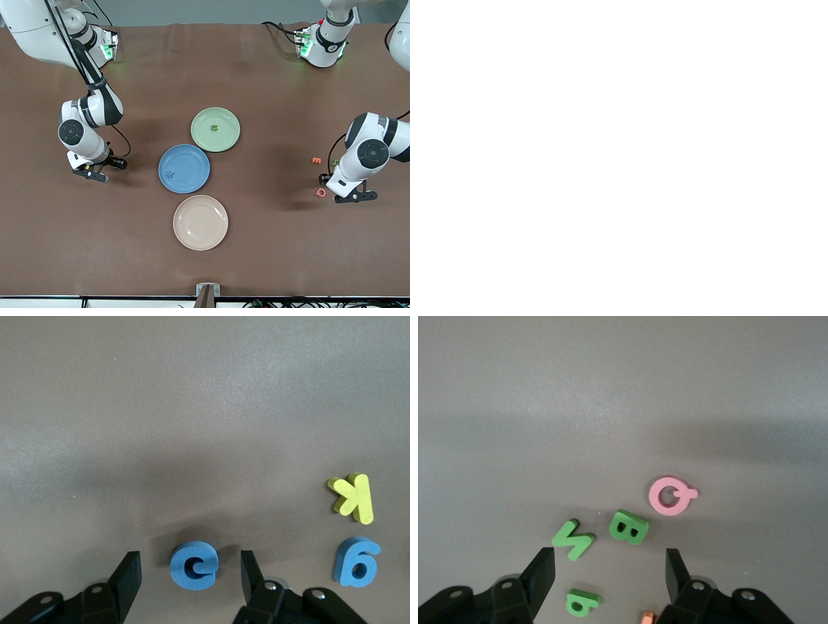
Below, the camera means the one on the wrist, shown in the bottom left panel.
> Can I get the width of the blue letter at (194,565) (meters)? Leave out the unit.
0.032
